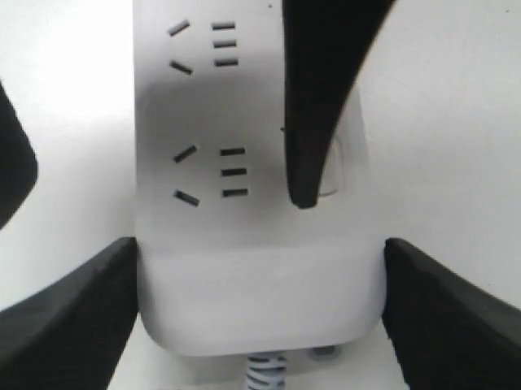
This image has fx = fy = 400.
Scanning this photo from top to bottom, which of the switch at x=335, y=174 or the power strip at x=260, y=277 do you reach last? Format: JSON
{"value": "the power strip"}
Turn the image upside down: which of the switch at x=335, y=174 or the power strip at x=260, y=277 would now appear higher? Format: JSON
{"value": "the power strip"}
